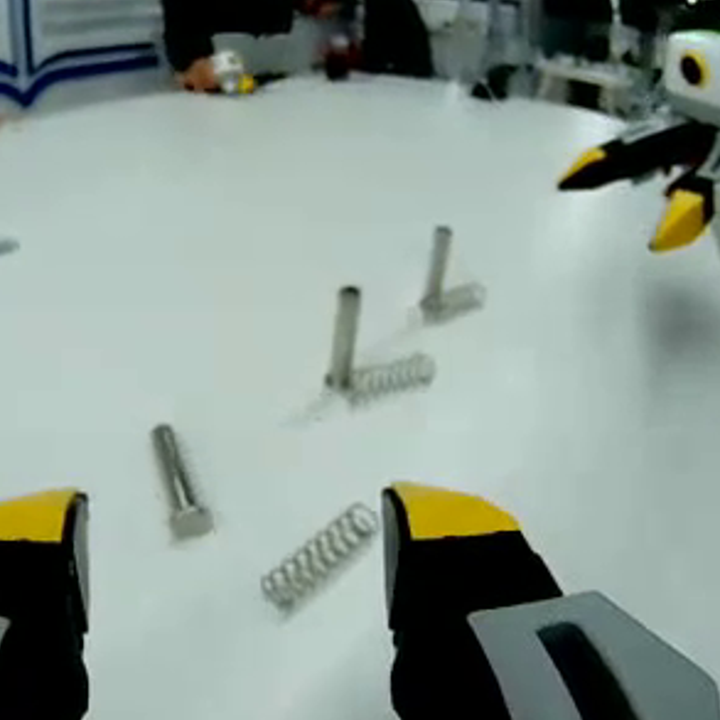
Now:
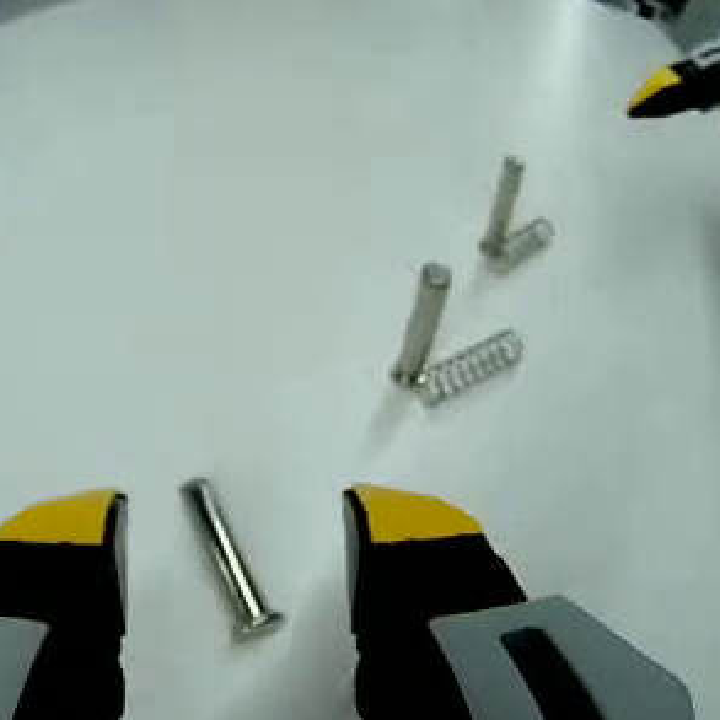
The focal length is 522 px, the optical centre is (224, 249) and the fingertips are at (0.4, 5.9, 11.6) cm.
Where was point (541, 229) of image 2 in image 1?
[477, 292]
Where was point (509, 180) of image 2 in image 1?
[441, 243]
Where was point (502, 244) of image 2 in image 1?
[438, 298]
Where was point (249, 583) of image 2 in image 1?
[184, 488]
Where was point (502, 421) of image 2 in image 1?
[413, 417]
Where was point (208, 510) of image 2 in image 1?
[167, 444]
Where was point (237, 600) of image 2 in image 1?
[174, 499]
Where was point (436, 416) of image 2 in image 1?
[355, 409]
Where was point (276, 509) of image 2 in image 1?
[212, 455]
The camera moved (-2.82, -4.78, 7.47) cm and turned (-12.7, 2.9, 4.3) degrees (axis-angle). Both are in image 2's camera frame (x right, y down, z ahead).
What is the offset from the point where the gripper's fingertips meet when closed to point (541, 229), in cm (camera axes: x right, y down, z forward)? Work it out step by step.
Match in image 1: (477, 292)
Lens distortion: too large to triangulate
Depth by eye ~ 26.8 cm
Right of the camera ~ 18.8 cm
Down from the camera ~ -1.2 cm
From the fingertips = (right, down, depth) - fingertips = (18.8, -1.2, 26.8) - (0.4, 5.9, 11.6) = (18.4, -7.1, 15.2) cm
Between the fingers? no
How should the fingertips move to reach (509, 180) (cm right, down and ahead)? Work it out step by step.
Match in image 1: (441, 243)
Lens distortion: too large to triangulate
Depth by eye ~ 23.6 cm
Right of the camera ~ 14.5 cm
Down from the camera ~ -3.5 cm
From the fingertips = (right, down, depth) - fingertips = (14.5, -3.5, 23.6) - (0.4, 5.9, 11.6) = (14.1, -9.4, 12.0) cm
Between the fingers? no
